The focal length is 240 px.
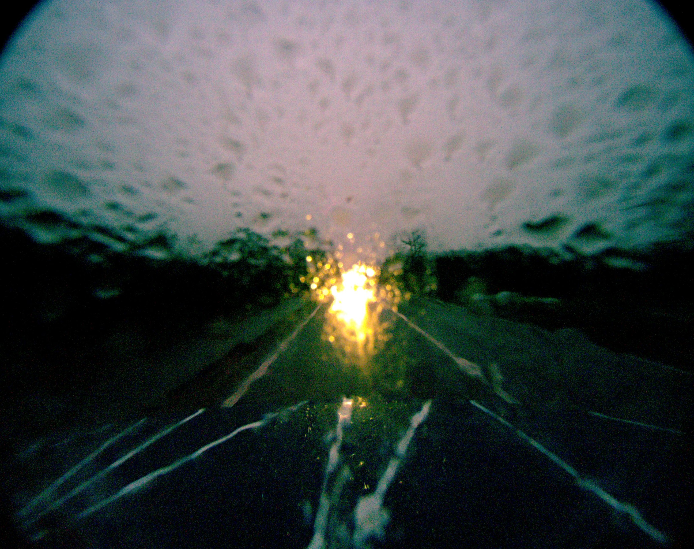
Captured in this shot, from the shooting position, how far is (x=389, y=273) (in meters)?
59.4

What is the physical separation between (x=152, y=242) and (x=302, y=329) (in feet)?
220

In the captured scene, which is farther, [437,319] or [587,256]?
[587,256]

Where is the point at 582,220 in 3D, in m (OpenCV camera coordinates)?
(1.70, -0.41, 1.76)

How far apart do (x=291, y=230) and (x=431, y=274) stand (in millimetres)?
32893

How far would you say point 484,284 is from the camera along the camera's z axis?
106ft

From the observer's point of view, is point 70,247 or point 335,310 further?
point 70,247

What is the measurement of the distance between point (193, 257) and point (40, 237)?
82.9ft

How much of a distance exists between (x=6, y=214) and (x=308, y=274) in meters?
40.6

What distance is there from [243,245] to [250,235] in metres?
8.51

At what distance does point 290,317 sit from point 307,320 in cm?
194

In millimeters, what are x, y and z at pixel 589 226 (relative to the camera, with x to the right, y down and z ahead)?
(1801, -382, 1823)

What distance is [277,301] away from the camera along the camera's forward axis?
18.3 meters

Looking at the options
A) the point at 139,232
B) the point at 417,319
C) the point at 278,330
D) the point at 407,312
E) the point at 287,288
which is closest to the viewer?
the point at 278,330

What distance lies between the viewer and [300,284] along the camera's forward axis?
32.2 metres

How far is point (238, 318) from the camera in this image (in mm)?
11057

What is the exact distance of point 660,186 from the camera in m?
10.1

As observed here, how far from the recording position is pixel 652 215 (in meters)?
20.1

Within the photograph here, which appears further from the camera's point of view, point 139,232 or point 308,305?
point 139,232

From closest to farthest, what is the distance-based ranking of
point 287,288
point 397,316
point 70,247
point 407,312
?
point 397,316
point 407,312
point 287,288
point 70,247

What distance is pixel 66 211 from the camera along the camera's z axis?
140ft

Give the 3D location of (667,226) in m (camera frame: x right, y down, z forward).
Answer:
(24.09, -3.80, 18.37)

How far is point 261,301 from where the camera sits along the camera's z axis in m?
16.8
